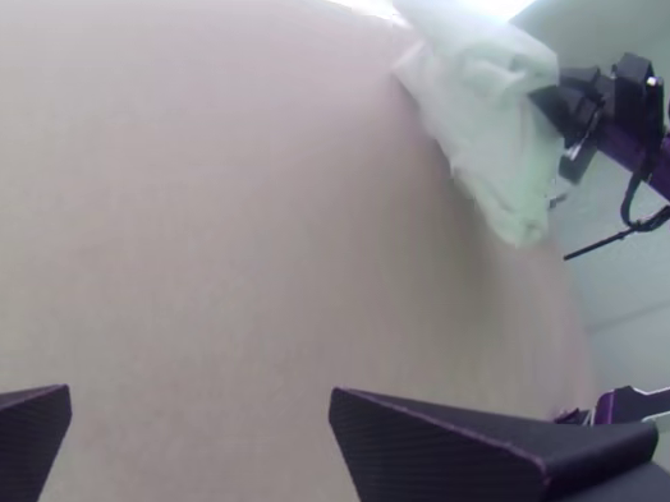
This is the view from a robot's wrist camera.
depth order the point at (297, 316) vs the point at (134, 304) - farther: the point at (297, 316)
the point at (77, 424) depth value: 19.2 cm
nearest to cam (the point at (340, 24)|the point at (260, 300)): the point at (260, 300)
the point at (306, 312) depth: 32.1 cm
